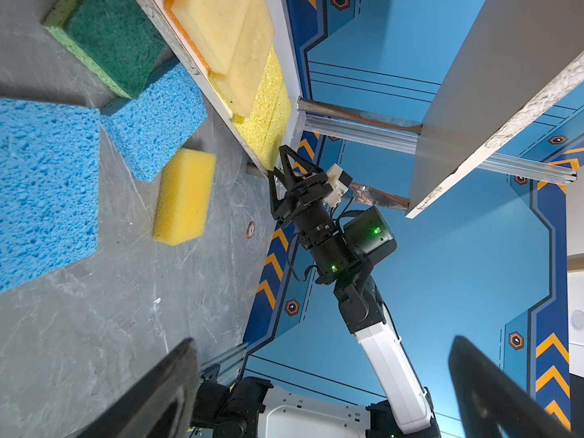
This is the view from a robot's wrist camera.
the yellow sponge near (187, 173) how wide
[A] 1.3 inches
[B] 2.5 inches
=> B
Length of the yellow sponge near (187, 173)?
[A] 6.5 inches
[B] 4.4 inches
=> B
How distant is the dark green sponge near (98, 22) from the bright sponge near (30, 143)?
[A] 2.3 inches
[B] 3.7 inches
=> B
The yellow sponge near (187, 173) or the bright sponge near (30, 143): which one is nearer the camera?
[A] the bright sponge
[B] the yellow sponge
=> A
